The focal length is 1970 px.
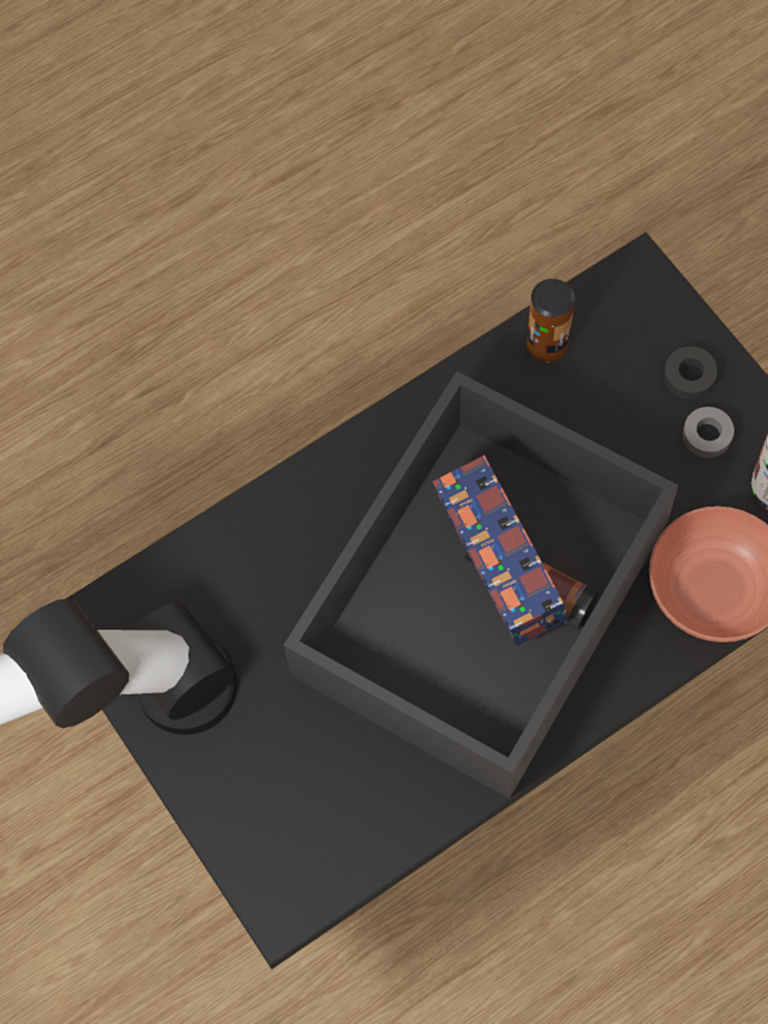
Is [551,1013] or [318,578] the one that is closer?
[318,578]

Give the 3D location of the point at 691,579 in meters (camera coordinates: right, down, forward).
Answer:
(0.374, 0.082, 2.396)

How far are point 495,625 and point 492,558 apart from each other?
128 millimetres

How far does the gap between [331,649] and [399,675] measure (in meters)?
0.088

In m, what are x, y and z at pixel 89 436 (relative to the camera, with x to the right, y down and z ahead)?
(-0.484, -0.124, 3.242)

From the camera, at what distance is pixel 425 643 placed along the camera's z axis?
93.56 inches

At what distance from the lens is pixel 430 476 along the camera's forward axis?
96.73 inches

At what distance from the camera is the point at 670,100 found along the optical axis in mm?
3449

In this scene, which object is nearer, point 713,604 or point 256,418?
point 713,604

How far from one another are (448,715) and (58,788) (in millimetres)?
910

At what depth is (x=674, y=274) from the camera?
2.556 m

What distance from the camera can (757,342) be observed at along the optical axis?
3.271 meters

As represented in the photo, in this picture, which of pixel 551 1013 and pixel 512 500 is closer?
pixel 512 500

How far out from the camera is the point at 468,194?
3391 millimetres

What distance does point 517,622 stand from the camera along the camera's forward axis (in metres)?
2.256

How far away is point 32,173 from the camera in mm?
3430

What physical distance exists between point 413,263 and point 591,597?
1.150 m
